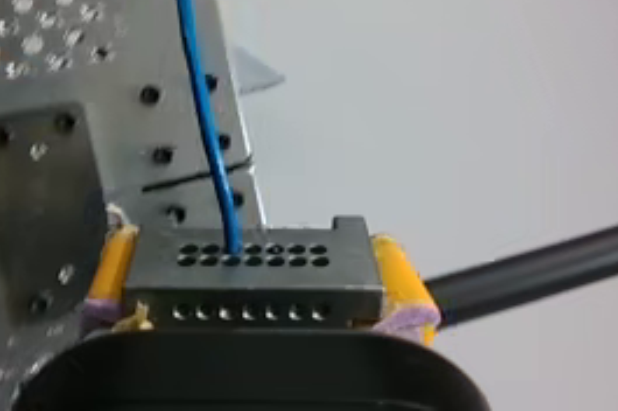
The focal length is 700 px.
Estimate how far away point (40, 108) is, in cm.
34.0
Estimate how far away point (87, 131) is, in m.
0.34
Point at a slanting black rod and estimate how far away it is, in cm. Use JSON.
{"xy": [565, 260], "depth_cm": 41.5}
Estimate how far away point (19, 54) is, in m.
0.34
